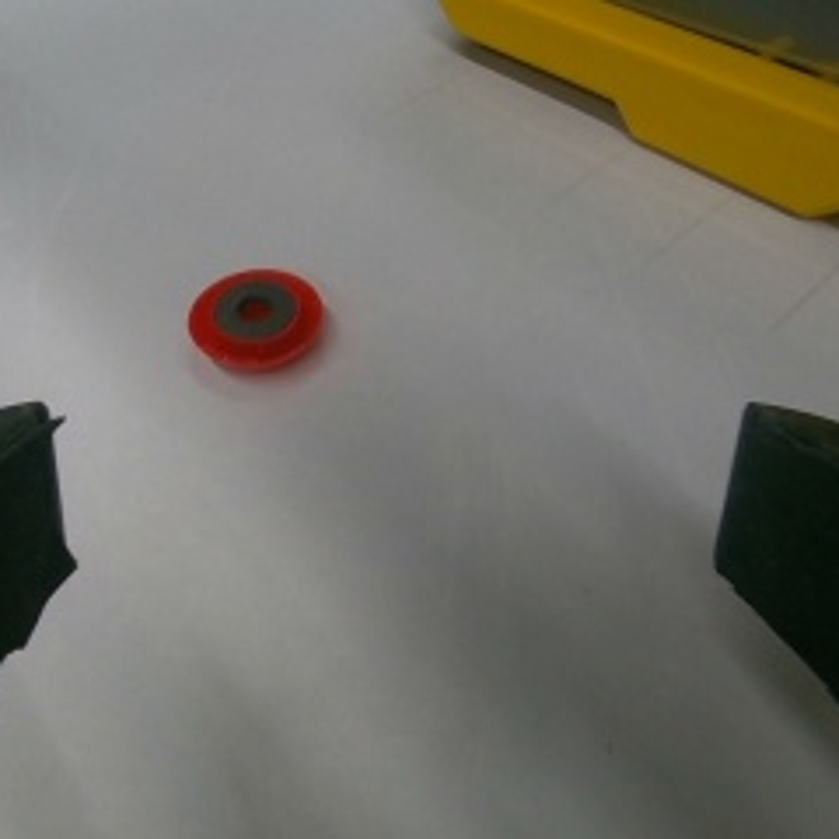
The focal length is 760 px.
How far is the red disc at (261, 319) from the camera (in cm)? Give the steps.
Real span ≈ 2.9 cm
Edge pixels: (190, 319), (323, 319)
Span in the image = 323 - 190 = 133 px
Depth = focal length · real span / span in the image = 760 · 2.9 / 133 = 16.6 cm
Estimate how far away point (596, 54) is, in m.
0.20
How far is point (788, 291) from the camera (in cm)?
16.8
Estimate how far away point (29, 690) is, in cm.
12.5
